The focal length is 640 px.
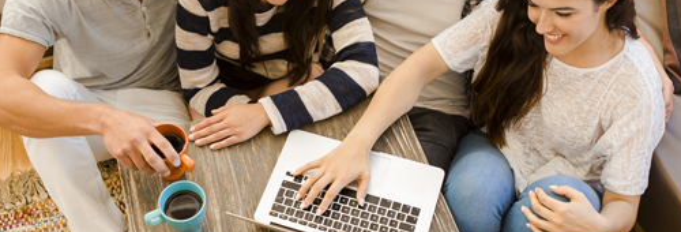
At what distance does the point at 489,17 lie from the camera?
139 centimetres

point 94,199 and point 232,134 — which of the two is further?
point 94,199

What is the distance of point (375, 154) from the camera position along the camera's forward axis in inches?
47.8

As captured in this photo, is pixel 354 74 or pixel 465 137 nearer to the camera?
pixel 354 74

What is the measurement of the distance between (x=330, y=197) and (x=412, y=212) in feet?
0.49

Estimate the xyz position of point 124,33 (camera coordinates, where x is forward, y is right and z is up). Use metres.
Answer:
(1.49, -0.51, 0.19)

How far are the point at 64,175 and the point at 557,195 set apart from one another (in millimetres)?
1057

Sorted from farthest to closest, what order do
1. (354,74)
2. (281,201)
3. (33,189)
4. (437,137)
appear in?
(33,189)
(437,137)
(354,74)
(281,201)

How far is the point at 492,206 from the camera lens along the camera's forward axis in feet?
4.54

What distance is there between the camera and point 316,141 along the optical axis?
4.03ft

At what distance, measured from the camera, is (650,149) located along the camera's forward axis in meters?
1.31

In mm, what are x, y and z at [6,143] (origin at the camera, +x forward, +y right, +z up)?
(2034, -1073, -89)

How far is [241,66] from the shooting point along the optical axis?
151 centimetres

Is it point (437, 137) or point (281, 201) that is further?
point (437, 137)

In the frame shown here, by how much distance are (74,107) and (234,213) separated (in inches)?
15.8

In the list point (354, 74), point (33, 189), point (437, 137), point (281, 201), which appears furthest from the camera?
point (33, 189)

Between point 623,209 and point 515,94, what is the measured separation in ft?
1.06

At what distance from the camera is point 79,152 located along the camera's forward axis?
4.66 feet

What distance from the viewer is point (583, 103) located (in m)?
1.34

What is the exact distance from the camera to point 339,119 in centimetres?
129

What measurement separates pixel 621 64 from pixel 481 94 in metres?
0.30

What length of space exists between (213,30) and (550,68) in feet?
2.43

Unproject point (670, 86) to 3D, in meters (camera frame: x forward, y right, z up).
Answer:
(1.52, 0.79, 0.07)
